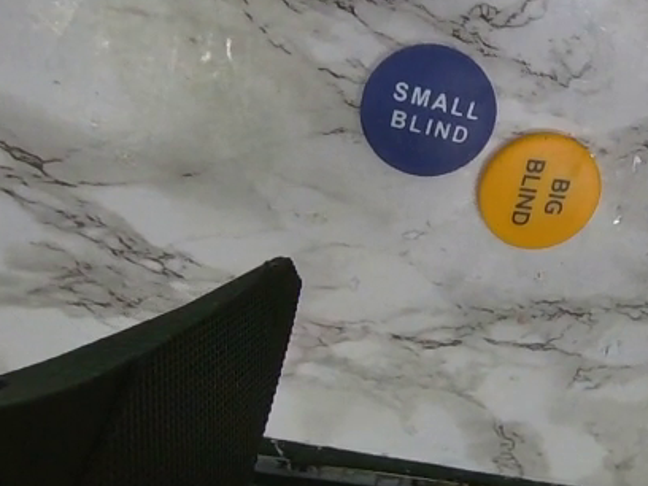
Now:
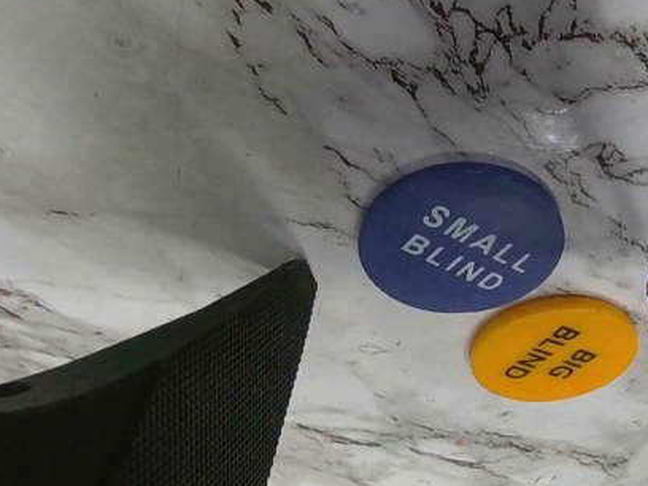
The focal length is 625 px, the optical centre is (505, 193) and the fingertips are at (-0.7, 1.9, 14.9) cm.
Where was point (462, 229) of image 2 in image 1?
[421, 95]
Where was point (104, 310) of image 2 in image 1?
[230, 254]
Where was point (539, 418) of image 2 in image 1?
[568, 272]
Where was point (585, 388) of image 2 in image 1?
[581, 220]
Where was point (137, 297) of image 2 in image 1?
[247, 234]
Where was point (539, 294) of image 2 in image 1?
[502, 142]
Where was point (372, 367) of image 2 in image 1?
[420, 253]
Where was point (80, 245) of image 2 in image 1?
[204, 198]
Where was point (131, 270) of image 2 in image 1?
[238, 210]
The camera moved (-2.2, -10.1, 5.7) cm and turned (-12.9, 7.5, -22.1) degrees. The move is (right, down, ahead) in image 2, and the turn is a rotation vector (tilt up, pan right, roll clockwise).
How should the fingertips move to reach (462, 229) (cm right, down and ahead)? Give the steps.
In image 1: (421, 95)
Lens distortion: small
Without the rotation = (421, 95) rotated by (12.9, -7.5, 22.1) degrees = (405, -102)
Parallax in y = -102 - 229 = -331 px
Pixels from centre = -102 - 193 = -295 px
Depth = (focal length · move down - pixels from centre · move ahead) / parallax = (625 · (-10.1) - (-295) · 5.7) / (-331) = (-6312.5 - (-1681.5)) / (-331) = -4631 / (-331) = 14.0 cm
Right of the camera = (x - centre x) · depth / focal length = (462 - 505) · 14.0 / 625 = -1.0 cm
Down from the camera = (y - centre y) · depth / focal length = (229 - 193) · 14.0 / 625 = 0.8 cm
Offset = (right, down, depth) - fingertips = (-1.0, 0.8, 14.0) - (-0.7, 1.9, 14.9) = (-0.3, -1.1, -0.9) cm
If I closed now, would that point be between the fingertips? maybe
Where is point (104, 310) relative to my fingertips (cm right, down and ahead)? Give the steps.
In image 1: (230, 254)
Lens distortion: small
Without the rotation = (230, 254) rotated by (12.9, -7.5, 22.1) degrees = (145, -20)
Parallax in y = -20 - 310 = -330 px
Pixels from centre = -20 - 193 = -213 px
Depth = (focal length · move down - pixels from centre · move ahead) / parallax = (625 · (-10.1) - (-213) · 5.7) / (-330) = (-6312.5 - (-1214.1)) / (-330) = -5098.4 / (-330) = 15.4 cm
Right of the camera ≈ -10.0 cm
Down from the camera ≈ 2.9 cm
Offset = (right, down, depth) - fingertips = (-10.0, 2.9, 15.4) - (-0.7, 1.9, 14.9) = (-9.3, 1.0, 0.5) cm
If I closed now, would that point be between the fingertips? no
